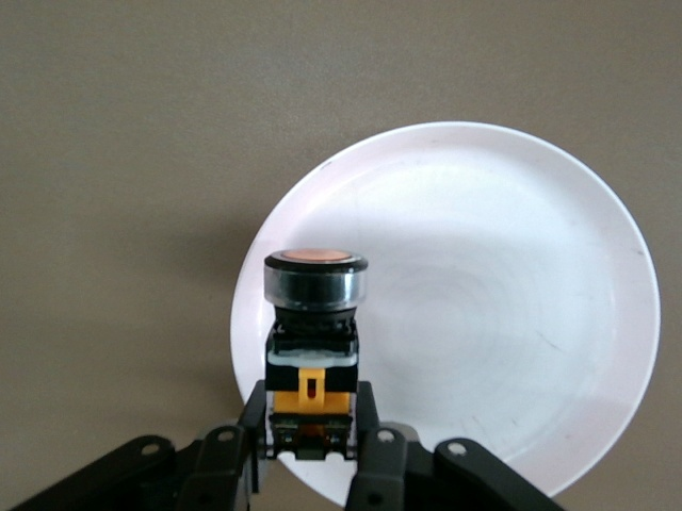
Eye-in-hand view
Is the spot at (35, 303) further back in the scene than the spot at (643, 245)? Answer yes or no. yes
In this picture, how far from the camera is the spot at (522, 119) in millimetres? 181 mm
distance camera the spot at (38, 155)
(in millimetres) 184 mm
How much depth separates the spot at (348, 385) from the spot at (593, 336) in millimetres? 57 mm
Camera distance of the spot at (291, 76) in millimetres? 178 mm
